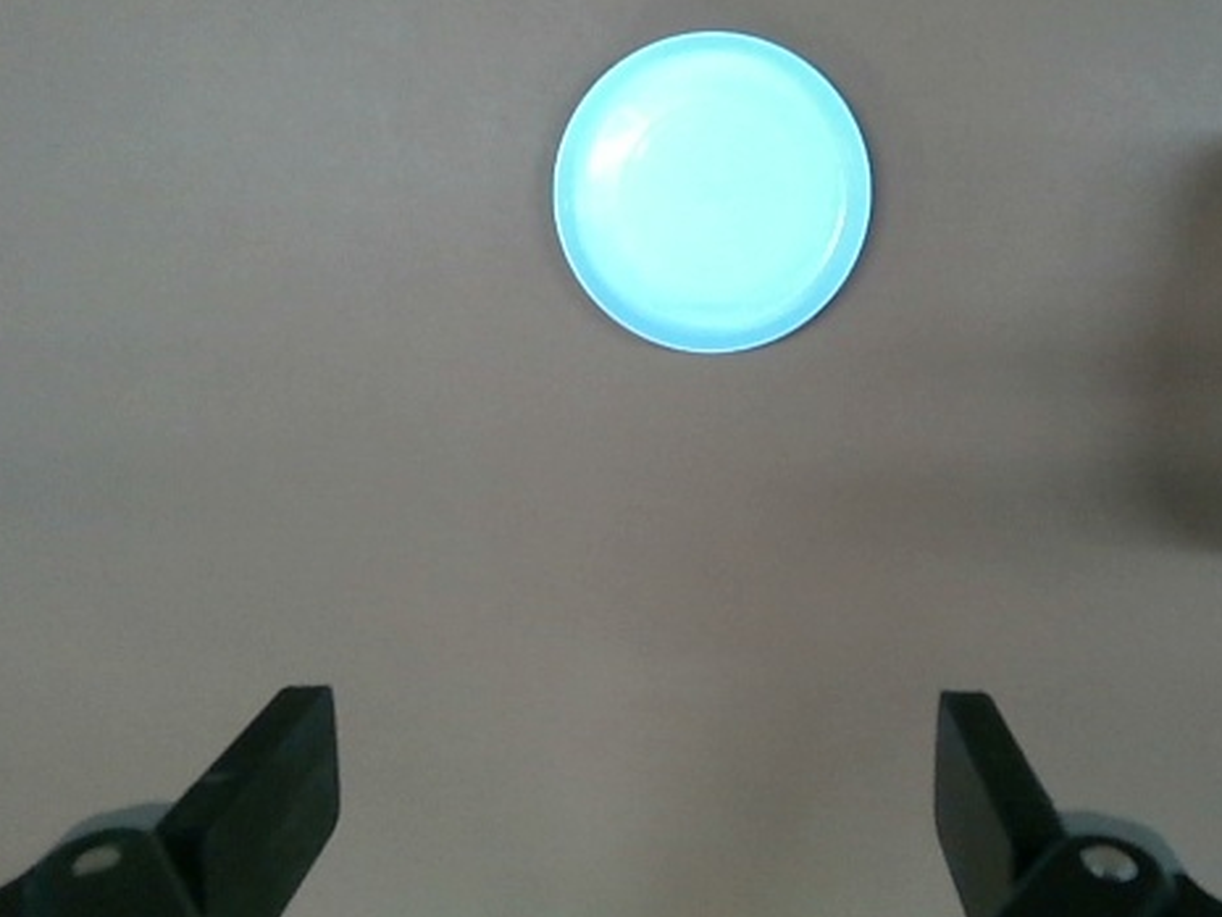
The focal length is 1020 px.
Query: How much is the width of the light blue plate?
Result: about 7.3 inches
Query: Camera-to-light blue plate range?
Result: about 23.9 inches
